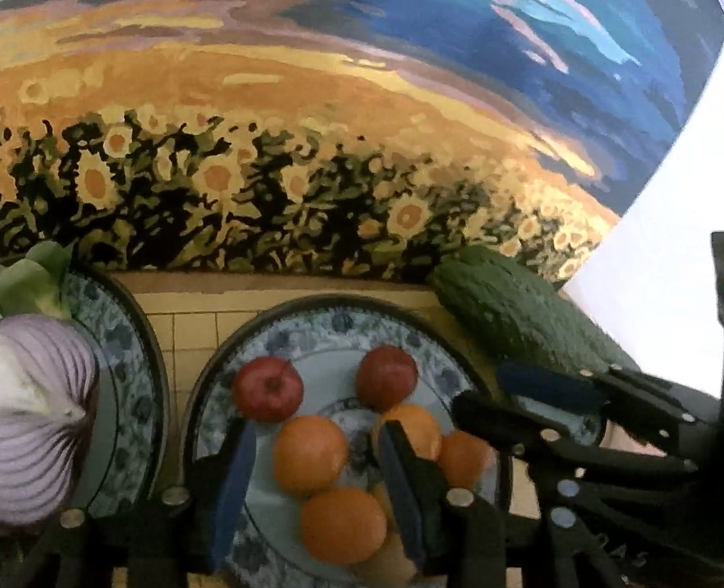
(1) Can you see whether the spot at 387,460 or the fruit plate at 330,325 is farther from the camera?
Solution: The fruit plate at 330,325.
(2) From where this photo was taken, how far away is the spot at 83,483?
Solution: Roughly 9.9 cm.
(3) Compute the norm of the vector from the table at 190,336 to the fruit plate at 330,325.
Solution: Roughly 7.5 cm.
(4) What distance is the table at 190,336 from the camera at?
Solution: Roughly 16.7 cm.
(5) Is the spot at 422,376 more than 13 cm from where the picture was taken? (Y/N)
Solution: Y.
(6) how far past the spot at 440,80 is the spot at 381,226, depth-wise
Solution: Roughly 6.6 cm.
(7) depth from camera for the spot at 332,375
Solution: Roughly 18.2 cm.
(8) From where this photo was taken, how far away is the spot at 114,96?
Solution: Roughly 10.5 cm.
